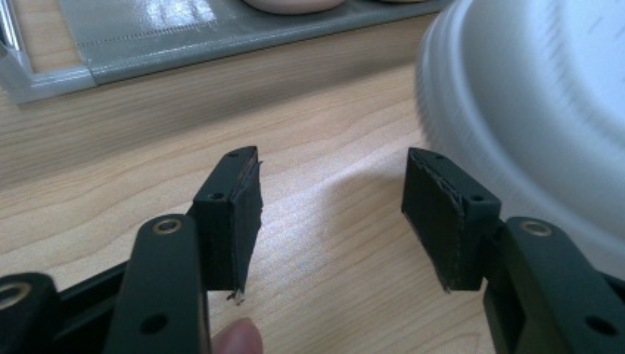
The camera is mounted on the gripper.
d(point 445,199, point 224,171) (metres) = 0.062
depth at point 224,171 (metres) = 0.093
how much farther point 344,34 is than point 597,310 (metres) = 0.179
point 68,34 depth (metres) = 0.175
